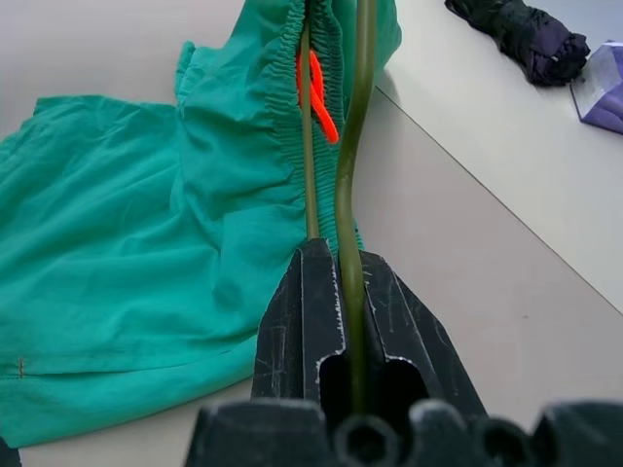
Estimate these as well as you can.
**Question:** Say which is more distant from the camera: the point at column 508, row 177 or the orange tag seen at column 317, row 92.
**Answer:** The point at column 508, row 177, it's more distant.

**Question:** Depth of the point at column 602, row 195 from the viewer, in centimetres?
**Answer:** The point at column 602, row 195 sits about 38.4 cm away.

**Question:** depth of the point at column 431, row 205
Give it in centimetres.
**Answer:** About 33.4 cm from the camera.

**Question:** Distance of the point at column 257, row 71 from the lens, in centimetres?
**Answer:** 21.0 cm, roughly.

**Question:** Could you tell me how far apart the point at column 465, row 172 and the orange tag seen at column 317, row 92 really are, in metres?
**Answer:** approx 0.249 m

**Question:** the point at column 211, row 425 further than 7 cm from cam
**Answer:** No.

